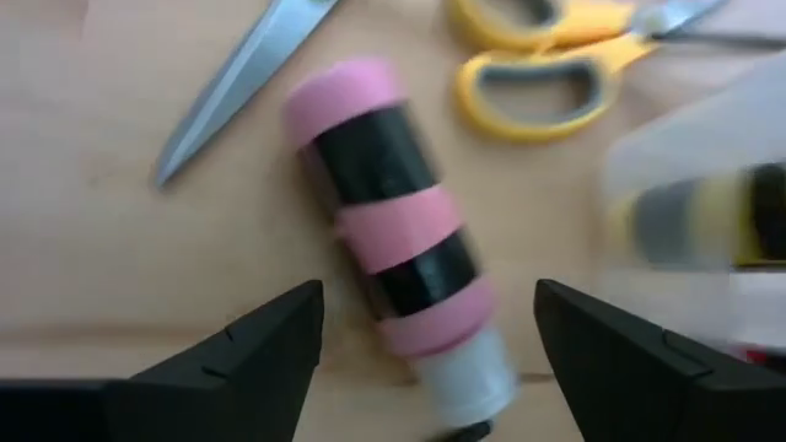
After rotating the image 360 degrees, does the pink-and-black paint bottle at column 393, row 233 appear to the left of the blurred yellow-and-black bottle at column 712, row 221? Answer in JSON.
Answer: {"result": "yes"}
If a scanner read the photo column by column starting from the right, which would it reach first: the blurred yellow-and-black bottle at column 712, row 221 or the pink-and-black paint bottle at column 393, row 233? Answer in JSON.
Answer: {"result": "the blurred yellow-and-black bottle"}
